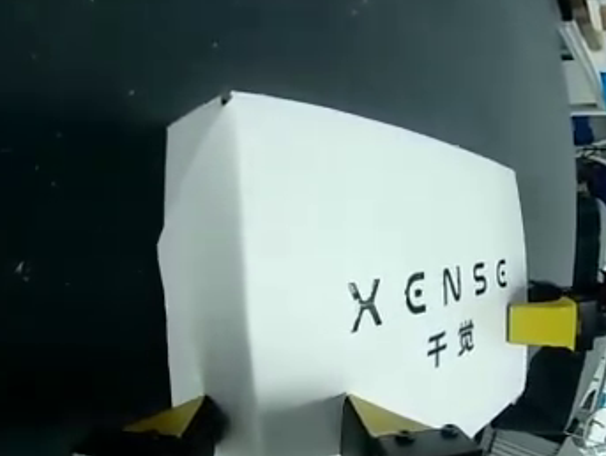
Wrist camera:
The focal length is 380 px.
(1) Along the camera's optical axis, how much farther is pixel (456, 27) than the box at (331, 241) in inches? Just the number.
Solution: 6.0
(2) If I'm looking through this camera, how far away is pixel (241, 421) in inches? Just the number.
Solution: 3.7
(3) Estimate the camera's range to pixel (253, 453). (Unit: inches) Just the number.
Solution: 3.6
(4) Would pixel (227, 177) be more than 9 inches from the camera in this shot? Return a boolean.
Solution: False
